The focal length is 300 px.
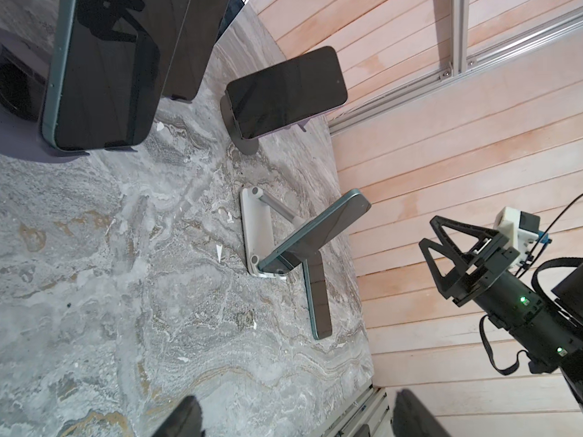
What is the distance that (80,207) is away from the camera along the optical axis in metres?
0.218

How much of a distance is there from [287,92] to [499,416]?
31.16 inches

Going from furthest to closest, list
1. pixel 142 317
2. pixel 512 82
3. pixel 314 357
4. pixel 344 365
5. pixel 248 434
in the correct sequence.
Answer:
pixel 512 82, pixel 344 365, pixel 314 357, pixel 248 434, pixel 142 317

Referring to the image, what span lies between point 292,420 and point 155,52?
0.388 meters

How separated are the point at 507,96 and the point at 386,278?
53.8 cm

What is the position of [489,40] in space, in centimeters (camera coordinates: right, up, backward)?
(50.3, 41.9, -78.6)

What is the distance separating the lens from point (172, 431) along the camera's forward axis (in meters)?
0.074

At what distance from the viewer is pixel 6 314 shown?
166 mm

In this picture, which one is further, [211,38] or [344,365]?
[344,365]

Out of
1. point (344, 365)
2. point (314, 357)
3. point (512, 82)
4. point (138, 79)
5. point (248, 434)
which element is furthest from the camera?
point (512, 82)

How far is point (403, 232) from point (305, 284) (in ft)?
1.480

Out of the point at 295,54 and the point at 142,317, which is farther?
the point at 295,54

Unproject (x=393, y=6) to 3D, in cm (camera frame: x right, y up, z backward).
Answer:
(21.9, 42.3, -67.3)

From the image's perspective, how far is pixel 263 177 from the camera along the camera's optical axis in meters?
0.477

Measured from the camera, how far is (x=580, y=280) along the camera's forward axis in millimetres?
333

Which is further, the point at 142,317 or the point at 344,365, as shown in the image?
the point at 344,365

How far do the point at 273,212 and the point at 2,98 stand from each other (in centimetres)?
32.4

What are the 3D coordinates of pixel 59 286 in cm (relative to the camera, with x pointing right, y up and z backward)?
(-14.6, -4.1, -19.2)

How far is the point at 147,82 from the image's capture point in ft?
0.659

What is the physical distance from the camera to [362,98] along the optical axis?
914 mm

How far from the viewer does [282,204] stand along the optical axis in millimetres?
402

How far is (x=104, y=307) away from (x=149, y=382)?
0.205 feet

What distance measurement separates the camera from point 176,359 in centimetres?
25.0
